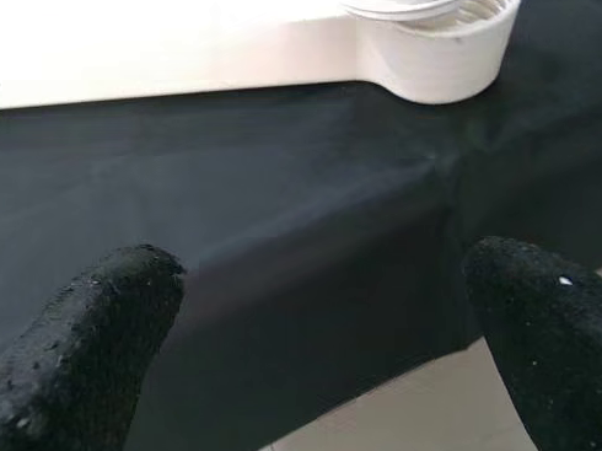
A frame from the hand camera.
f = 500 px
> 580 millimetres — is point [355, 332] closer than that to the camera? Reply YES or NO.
YES
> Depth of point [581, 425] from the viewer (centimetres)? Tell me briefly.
In this image, the depth of point [581, 425] is roughly 6.9 centimetres.
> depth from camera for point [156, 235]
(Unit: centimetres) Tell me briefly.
In camera coordinates, point [156, 235] has a depth of 23.6 centimetres.
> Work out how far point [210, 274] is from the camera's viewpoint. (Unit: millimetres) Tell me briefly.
The z-distance from the camera to point [210, 274] is 225 millimetres.
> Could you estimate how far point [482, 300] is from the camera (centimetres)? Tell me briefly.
Along the camera's viewing axis, point [482, 300] is 9.7 centimetres out.
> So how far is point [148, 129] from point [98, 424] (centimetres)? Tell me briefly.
The distance from point [148, 129] to point [98, 424] is 23.4 centimetres.
